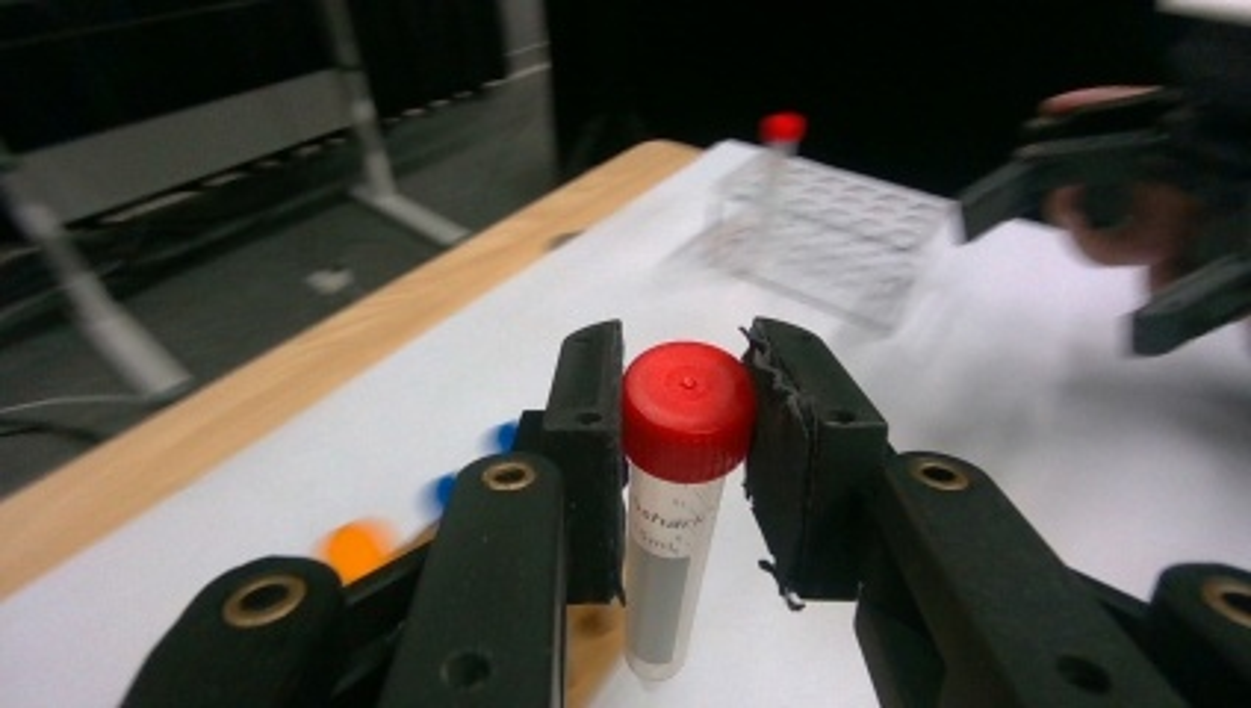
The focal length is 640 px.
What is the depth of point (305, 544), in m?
0.331
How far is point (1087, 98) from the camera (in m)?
0.306
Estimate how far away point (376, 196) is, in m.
1.851
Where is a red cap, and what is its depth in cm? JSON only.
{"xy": [688, 417], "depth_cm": 9.1}
